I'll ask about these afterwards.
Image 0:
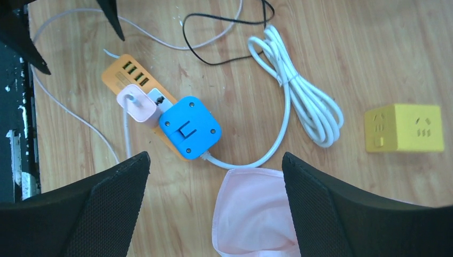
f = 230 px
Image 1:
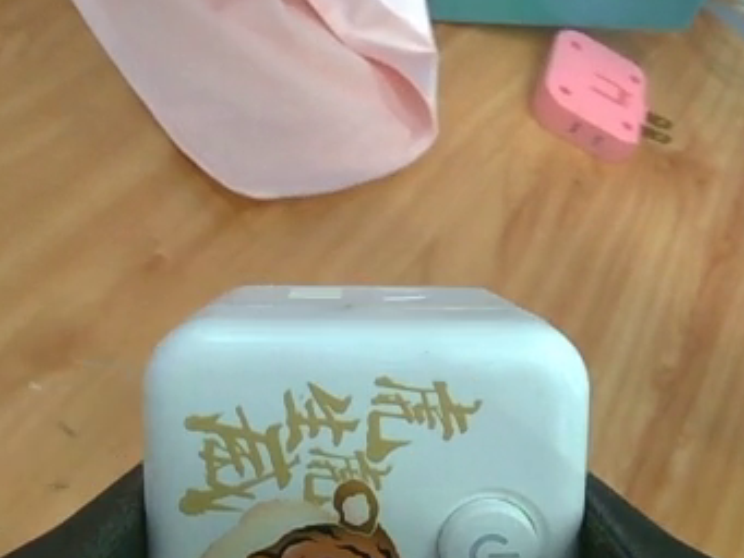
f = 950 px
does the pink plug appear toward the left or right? Right
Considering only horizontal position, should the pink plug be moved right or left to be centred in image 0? Right
